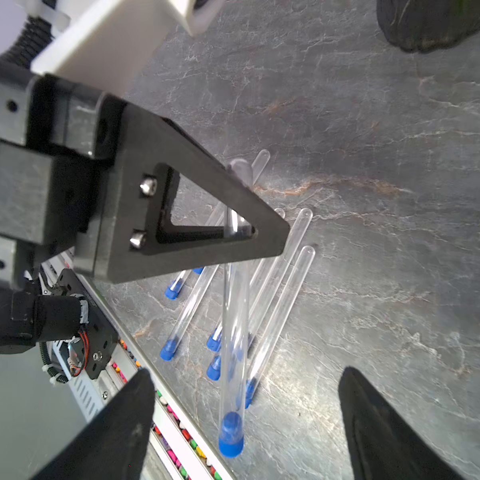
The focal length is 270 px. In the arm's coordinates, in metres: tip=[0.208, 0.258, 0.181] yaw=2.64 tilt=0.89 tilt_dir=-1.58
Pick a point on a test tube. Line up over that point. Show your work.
Test tube: pixel (265, 347)
Spot straight below the gripper: (344, 347)
Error right in the picture ≈ -0.076 m
Error up in the picture ≈ -0.004 m
Picture right, in the arm's axes = (cos(yaw), sin(yaw)) = (cos(2.64), sin(2.64)) = (-0.877, 0.481)
Picture up, in the arm's axes = (-sin(yaw), cos(yaw)) = (-0.481, -0.877)
Move = error right × picture right + error up × picture up = -0.076 × (-0.877, 0.481) + (-0.004) × (-0.481, -0.877) = (0.069, -0.033) m
Goal = tip + move = (0.208, 0.258) + (0.069, -0.033) = (0.277, 0.225) m
Distance to move = √(0.069² + (-0.033)²) = 0.076 m
Already lined up (within 0.02 m)? 0.076 ≥ 0.02, so no
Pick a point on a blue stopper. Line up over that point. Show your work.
Blue stopper: pixel (169, 349)
Spot straight below the gripper: (344, 347)
Error right in the picture ≈ -0.198 m
Error up in the picture ≈ -0.012 m
Picture right, in the arm's axes = (cos(yaw), sin(yaw)) = (cos(2.64), sin(2.64)) = (-0.877, 0.481)
Picture up, in the arm's axes = (-sin(yaw), cos(yaw)) = (-0.481, -0.877)
Move = error right × picture right + error up × picture up = -0.198 × (-0.877, 0.481) + (-0.012) × (-0.481, -0.877) = (0.179, -0.085) m
Goal = tip + move = (0.208, 0.258) + (0.179, -0.085) = (0.387, 0.173) m
Distance to move = √(0.179² + (-0.085)²) = 0.198 m
Already lined up (within 0.02 m)? 0.198 ≥ 0.02, so no
